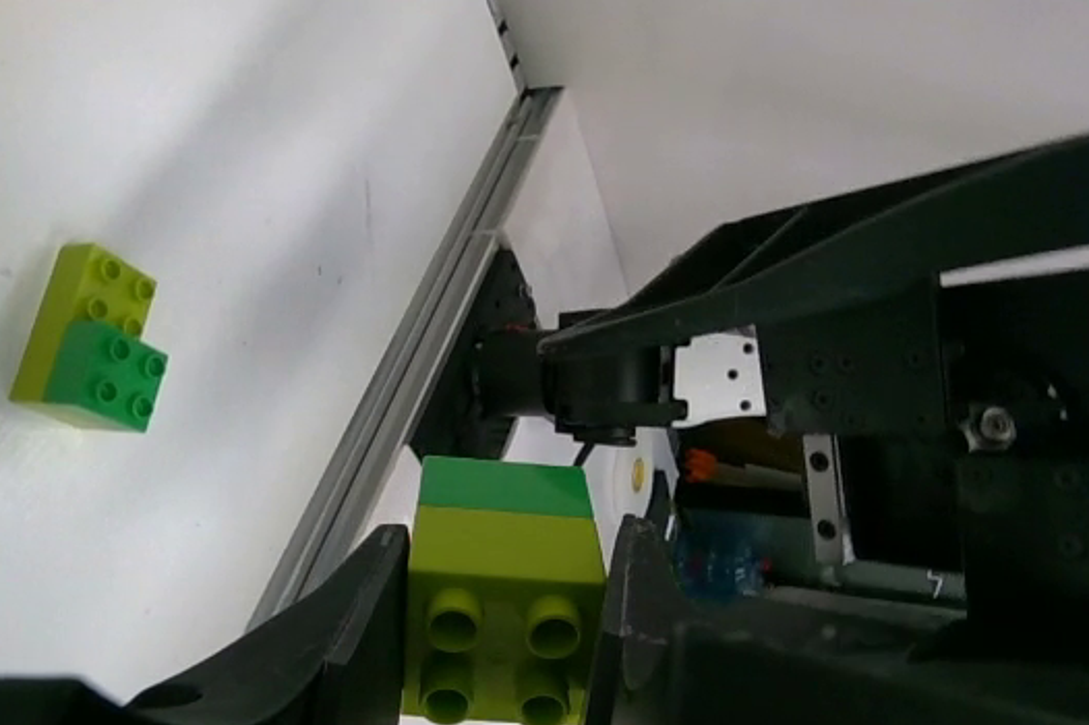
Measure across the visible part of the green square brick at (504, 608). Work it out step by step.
True span ≈ 3.5 cm
Edges: (497, 719), (511, 512)
Span in pixels = √((511 − 497)² + (719 − 512)²) = 207 px
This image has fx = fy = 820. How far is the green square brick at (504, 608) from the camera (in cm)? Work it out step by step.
Distance from the camera = focal length × true span ÷ span in pixels = 820 × 3.5 ÷ 207 = 13.9 cm
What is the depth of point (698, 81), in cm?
66.8
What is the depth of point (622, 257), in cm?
85.9
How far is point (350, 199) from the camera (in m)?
0.465
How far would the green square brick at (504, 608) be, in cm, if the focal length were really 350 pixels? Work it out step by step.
Distance from the camera = focal length × true span ÷ span in pixels = 350 × 3.5 ÷ 207 = 5.9 cm
